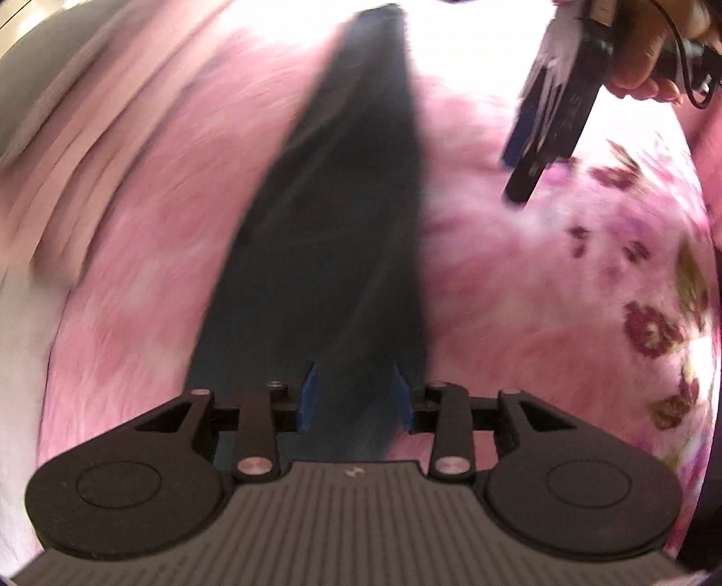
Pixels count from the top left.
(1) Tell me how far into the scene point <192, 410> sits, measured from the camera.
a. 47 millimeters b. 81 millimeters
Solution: b
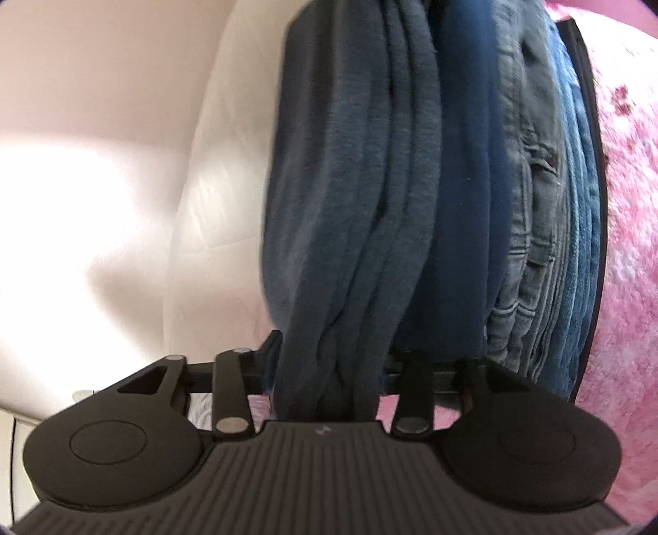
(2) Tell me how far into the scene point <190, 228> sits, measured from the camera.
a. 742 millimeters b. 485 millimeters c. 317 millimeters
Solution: b
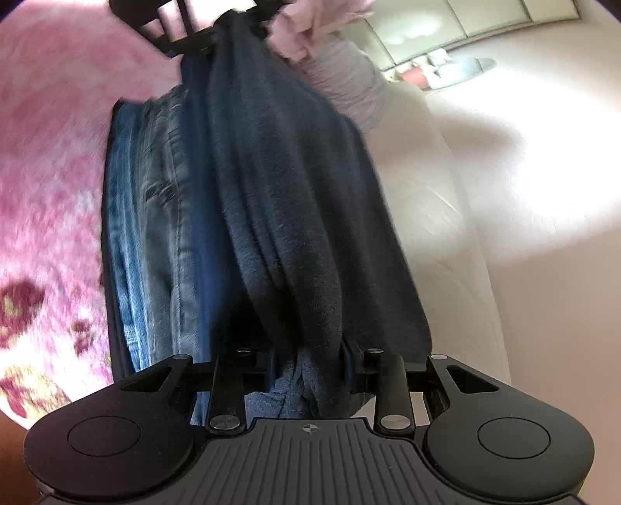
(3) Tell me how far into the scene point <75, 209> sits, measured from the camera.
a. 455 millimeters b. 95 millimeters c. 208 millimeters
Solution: c
